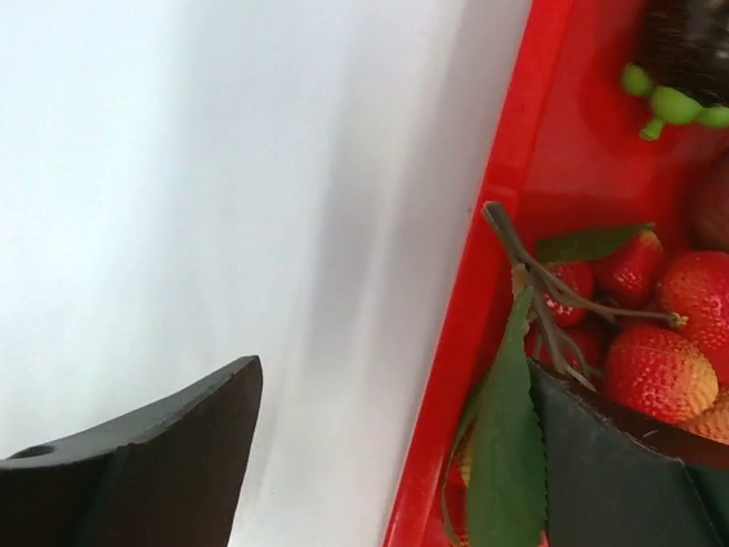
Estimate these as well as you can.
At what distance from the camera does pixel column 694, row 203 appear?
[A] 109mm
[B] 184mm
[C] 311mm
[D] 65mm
[B]
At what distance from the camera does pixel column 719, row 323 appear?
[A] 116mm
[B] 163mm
[B]
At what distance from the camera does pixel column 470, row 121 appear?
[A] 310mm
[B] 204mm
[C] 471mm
[B]
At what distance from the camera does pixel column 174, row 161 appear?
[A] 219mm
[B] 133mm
[A]
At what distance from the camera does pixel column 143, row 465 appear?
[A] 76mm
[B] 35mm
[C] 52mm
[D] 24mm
[A]
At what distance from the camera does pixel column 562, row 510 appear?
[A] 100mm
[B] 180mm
[A]
